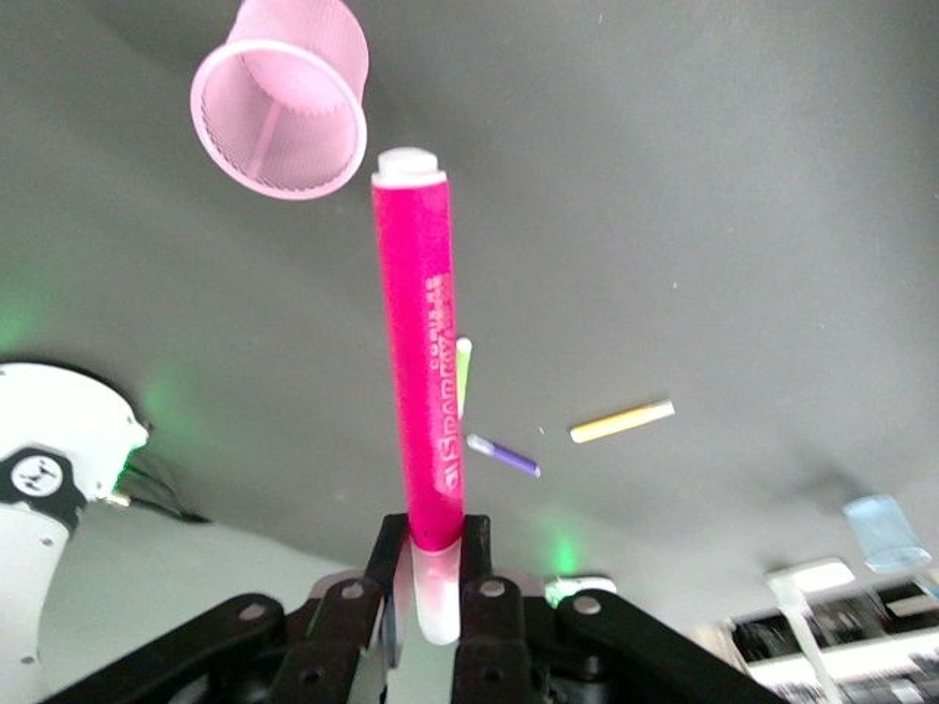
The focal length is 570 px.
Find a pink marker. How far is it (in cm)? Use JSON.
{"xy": [408, 184], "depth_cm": 10.1}
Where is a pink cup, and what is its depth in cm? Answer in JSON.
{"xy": [275, 99], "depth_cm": 37.1}
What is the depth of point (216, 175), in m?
0.422
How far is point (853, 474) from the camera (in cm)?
87.8
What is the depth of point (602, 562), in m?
1.107
